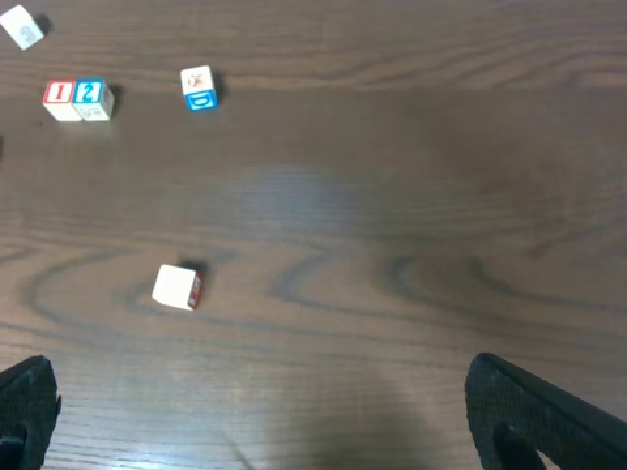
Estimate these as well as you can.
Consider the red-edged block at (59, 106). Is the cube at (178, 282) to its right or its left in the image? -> Right
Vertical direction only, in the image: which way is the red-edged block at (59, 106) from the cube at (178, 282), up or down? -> Up
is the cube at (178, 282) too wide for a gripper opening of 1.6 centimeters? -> Yes
